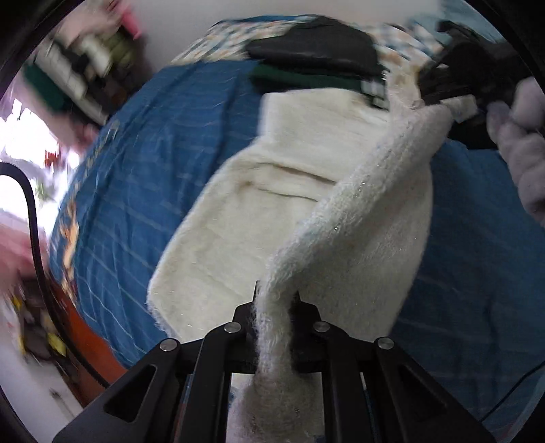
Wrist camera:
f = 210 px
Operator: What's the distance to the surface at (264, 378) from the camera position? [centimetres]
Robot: 6.6
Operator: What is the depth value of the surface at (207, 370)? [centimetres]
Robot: 5.3
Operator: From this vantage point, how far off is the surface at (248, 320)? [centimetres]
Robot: 8.3
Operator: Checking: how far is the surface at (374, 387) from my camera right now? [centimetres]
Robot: 5.2
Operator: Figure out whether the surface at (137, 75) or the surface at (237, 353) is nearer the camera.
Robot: surface at (237, 353)
